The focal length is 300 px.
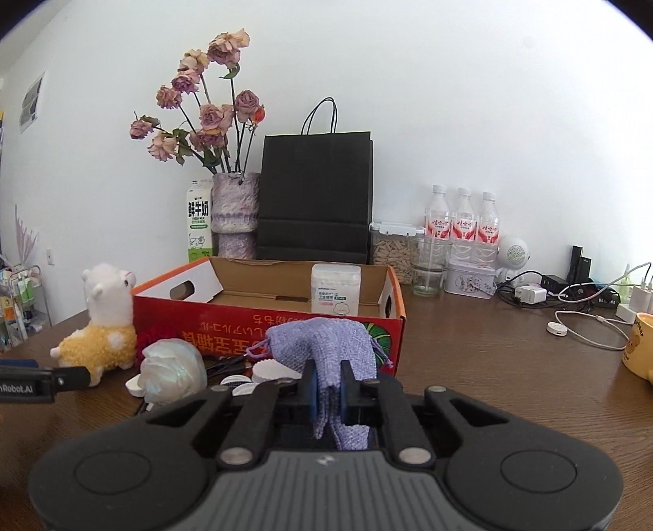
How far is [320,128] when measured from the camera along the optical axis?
674 mm

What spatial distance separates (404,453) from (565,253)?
2.771 feet

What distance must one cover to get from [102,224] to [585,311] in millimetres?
1564

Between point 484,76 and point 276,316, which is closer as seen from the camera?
point 276,316

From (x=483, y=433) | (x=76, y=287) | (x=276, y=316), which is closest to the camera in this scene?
(x=483, y=433)

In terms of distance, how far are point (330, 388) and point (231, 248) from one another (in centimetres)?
65.7

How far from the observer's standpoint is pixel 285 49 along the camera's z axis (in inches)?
24.45

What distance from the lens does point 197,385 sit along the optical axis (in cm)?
23.1

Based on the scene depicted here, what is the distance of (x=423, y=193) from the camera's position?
26.52 inches

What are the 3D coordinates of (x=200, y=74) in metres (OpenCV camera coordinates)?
(-0.297, -0.514, 0.525)

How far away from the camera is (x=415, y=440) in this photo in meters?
0.06

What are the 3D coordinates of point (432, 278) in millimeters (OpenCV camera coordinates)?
(204, -32, 568)

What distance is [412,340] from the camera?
39.0 cm

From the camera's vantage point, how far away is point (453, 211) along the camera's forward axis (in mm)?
642

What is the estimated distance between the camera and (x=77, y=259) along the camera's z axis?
1027 millimetres

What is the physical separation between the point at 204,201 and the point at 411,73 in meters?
0.62

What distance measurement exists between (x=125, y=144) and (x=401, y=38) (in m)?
0.96

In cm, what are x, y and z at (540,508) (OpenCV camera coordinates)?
(3.7, 3.7, 3.2)

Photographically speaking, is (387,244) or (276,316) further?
(387,244)

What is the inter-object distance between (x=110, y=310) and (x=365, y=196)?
504mm

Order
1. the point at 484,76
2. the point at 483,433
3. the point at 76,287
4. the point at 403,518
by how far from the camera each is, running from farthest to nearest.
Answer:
1. the point at 76,287
2. the point at 484,76
3. the point at 483,433
4. the point at 403,518

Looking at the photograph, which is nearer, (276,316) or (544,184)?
(276,316)

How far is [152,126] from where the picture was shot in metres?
0.59
